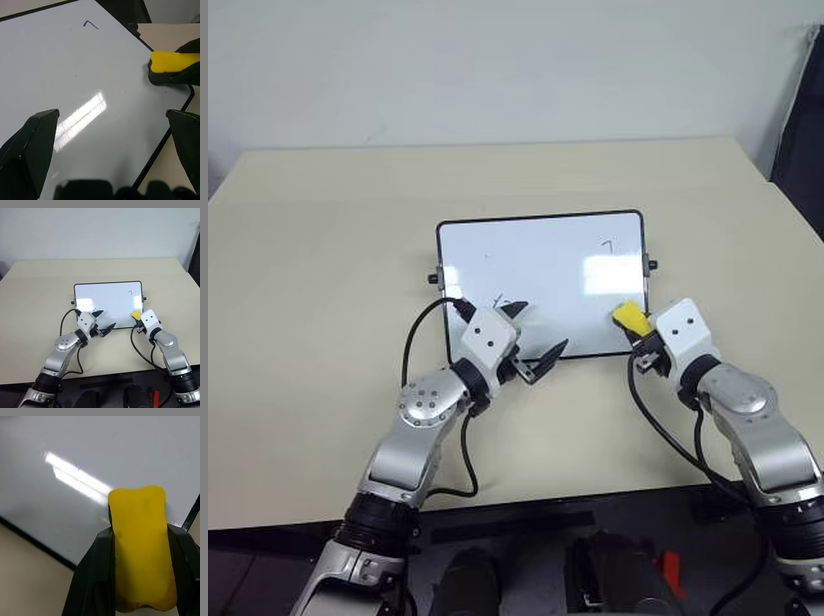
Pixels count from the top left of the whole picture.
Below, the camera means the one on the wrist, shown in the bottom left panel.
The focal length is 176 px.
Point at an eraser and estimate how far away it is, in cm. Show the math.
Pixel: (140, 542)
Edge pixels: (137, 489), (147, 605)
Size in pixels = sqrt((147 - 137)**2 + (605 - 489)**2) = 116 px
True size ~ 6.1 cm
Distance = focal length * true size / size in pixels = 176 * 6.1 / 116 = 9.3 cm
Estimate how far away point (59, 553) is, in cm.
10.6
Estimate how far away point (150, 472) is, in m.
0.12
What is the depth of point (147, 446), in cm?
12.5
